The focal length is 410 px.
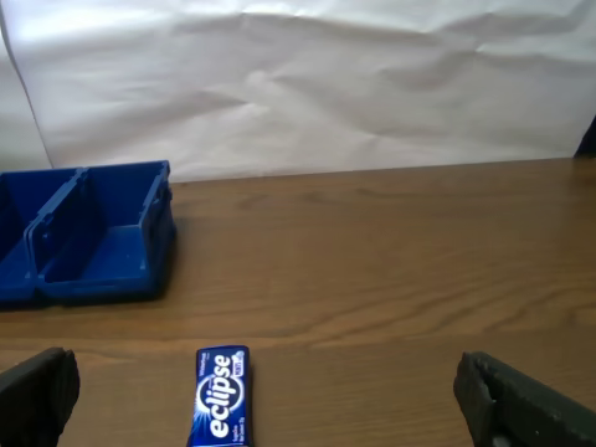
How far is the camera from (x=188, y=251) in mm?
427

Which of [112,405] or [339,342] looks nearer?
[112,405]

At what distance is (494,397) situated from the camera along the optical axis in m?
0.082

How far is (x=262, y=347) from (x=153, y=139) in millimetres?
372

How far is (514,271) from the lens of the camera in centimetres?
39.7

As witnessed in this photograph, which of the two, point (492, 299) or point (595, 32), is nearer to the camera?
point (492, 299)

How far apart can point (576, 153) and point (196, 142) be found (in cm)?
57.8

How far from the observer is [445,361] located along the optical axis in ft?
0.997

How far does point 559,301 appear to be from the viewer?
1.185 ft

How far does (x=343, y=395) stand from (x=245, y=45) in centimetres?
42.9

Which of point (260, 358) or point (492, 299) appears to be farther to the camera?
point (492, 299)

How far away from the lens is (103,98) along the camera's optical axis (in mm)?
531

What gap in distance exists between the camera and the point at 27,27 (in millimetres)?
482

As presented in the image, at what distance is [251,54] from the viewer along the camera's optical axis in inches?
20.45

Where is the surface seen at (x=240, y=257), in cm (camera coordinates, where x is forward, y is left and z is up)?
(41.8, 6.0, -3.5)

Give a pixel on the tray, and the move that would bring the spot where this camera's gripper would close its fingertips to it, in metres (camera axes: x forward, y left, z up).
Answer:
(106,248), offset (0.336, 0.206, 0.002)

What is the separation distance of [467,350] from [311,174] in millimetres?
345

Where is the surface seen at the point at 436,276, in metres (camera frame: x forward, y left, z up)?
(0.392, -0.130, -0.050)
